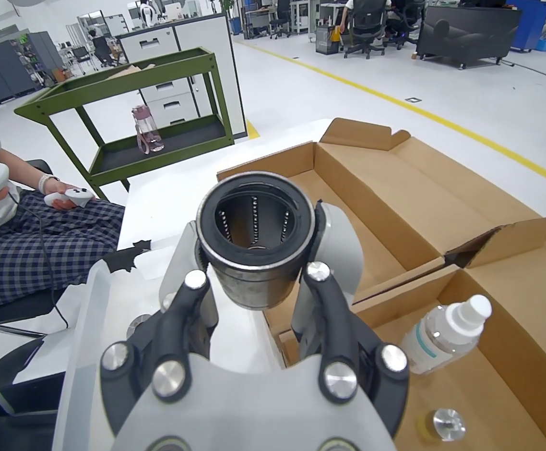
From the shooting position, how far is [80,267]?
0.543 m

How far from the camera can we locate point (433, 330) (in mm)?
182

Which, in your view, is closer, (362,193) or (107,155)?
(362,193)

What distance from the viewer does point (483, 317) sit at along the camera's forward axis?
0.485 feet

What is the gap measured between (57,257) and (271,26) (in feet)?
21.297

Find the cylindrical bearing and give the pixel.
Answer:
(255, 246)

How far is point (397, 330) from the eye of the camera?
274 millimetres

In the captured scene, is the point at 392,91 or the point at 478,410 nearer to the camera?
the point at 478,410

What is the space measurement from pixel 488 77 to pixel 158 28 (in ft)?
11.375

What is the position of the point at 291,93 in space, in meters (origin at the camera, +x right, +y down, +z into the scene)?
(0.198, -1.542, 2.635)

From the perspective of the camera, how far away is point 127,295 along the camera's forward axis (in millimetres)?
352

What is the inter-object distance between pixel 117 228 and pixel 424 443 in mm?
757

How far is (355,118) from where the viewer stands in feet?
6.612

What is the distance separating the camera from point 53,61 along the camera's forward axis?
14.422 ft

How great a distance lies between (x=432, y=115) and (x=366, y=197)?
7.137 feet

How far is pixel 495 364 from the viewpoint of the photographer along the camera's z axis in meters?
0.230

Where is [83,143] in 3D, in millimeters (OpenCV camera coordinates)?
(-2094, -894, 2344)

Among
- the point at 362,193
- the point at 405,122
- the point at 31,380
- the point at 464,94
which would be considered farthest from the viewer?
the point at 464,94
